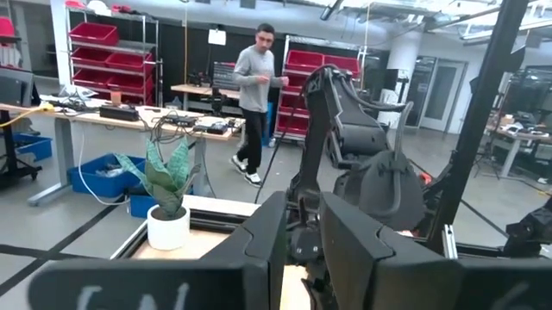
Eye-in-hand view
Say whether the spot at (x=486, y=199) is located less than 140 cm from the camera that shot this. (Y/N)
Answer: N
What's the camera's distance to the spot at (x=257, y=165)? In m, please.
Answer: I'd estimate 3.333 m.
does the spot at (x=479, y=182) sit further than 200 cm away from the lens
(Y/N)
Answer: Y
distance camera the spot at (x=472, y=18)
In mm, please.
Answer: Approximately 4623 mm.
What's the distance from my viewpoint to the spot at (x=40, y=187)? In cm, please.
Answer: 250.3 cm or so.
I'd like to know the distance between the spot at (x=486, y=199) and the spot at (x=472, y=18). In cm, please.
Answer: Around 318.7 cm, point to point.
